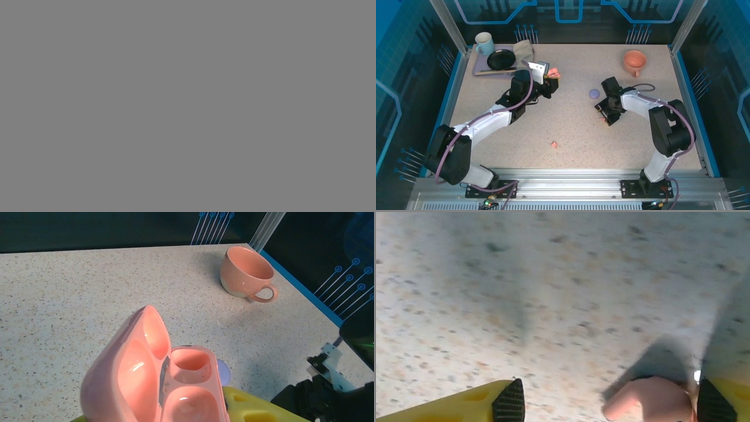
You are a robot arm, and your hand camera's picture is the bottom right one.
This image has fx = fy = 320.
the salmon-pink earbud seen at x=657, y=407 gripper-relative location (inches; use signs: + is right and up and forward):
[+0.5, -0.1, +0.0]
